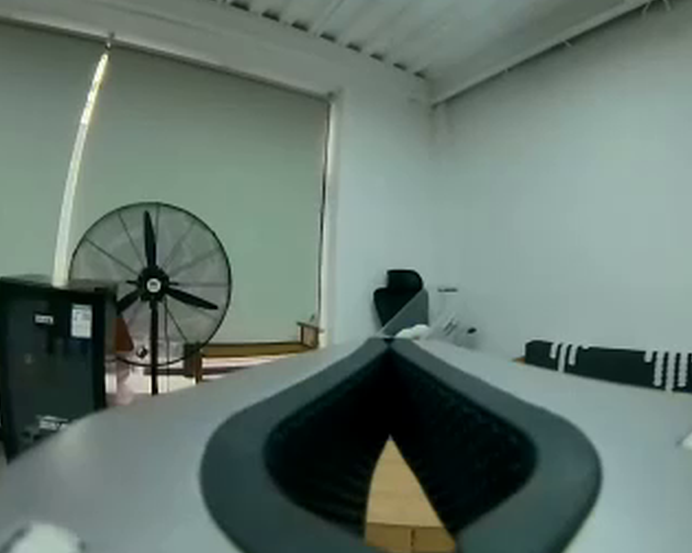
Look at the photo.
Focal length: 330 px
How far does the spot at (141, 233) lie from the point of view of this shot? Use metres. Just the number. 1.48
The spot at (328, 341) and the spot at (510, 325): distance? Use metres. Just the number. 1.28
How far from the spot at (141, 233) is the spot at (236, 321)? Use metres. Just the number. 0.91
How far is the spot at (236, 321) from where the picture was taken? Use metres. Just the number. 2.22
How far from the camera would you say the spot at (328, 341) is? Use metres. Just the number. 2.40
